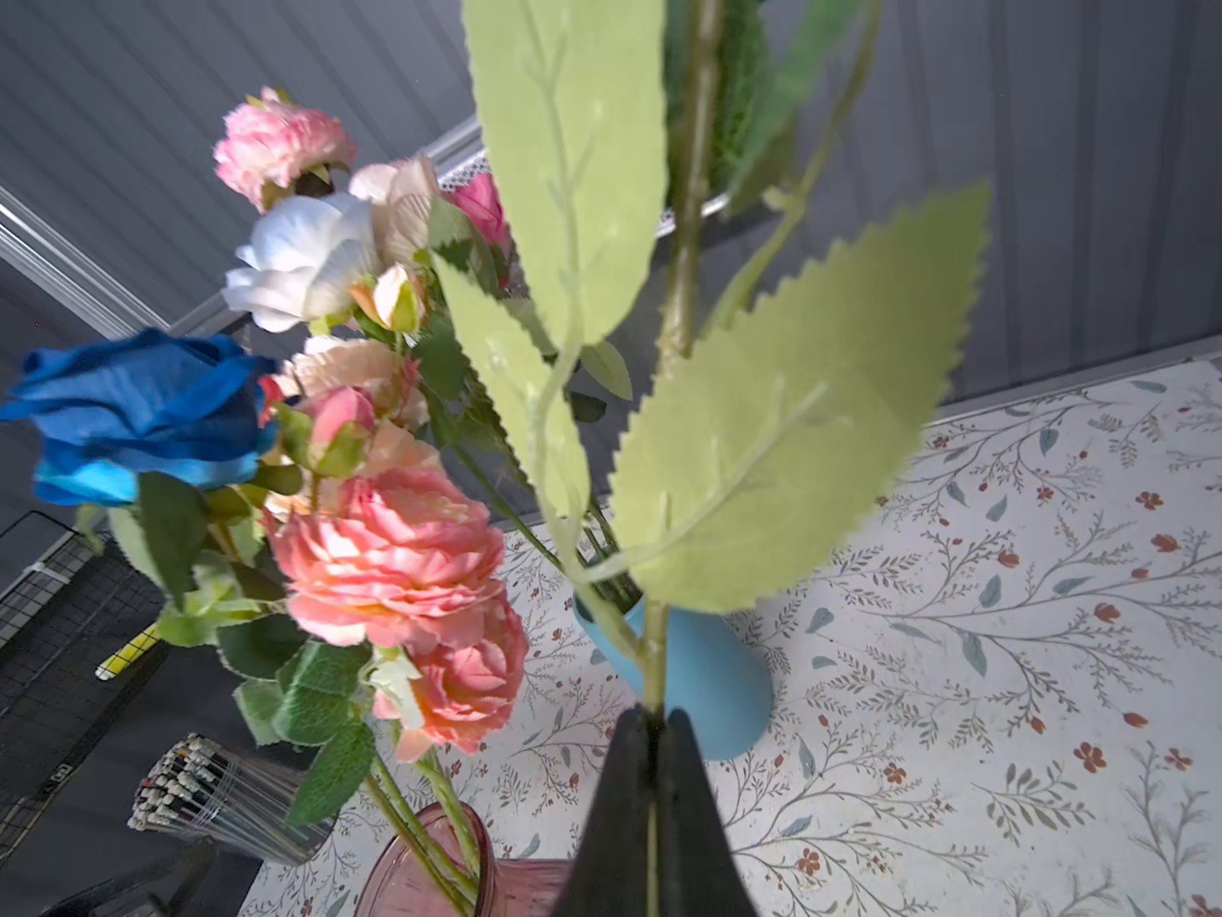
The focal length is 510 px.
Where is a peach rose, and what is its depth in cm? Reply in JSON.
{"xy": [389, 565], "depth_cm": 16.5}
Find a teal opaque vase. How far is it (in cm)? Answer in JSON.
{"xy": [720, 685], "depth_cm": 40.8}
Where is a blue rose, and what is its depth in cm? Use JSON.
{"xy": [150, 403], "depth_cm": 14.8}
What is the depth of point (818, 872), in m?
0.38
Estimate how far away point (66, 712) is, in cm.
48.6
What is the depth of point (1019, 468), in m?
0.51
